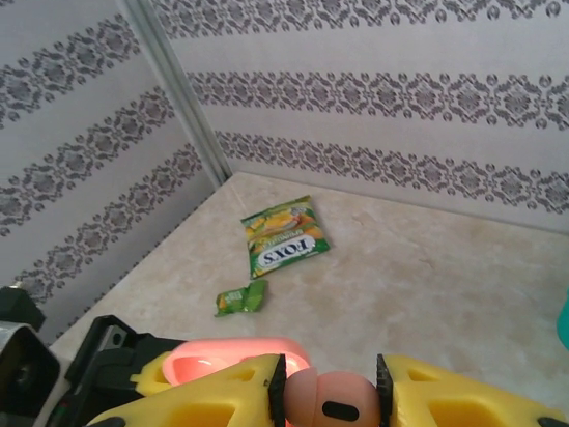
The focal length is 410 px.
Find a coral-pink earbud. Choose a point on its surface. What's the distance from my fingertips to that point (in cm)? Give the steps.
Where the fingertips would meet: pixel (333, 374), depth ~ 9.3 cm
Coral-pink earbud: pixel (334, 405), depth ~ 8.1 cm
Forward = object depth - fingertip depth = 8.1 - 9.3 = -1.2 cm
Right of the fingertips ~ 0.0 cm
Down from the fingertips ~ 0.2 cm
Straight-line distance = sqrt(forward**2 + right**2 + down**2) = sqrt((-1.2)**2 + 0.0**2 + 0.2**2) = 1.2 cm
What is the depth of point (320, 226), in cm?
72.9
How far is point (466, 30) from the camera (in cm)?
47.6
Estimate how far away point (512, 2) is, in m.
0.432
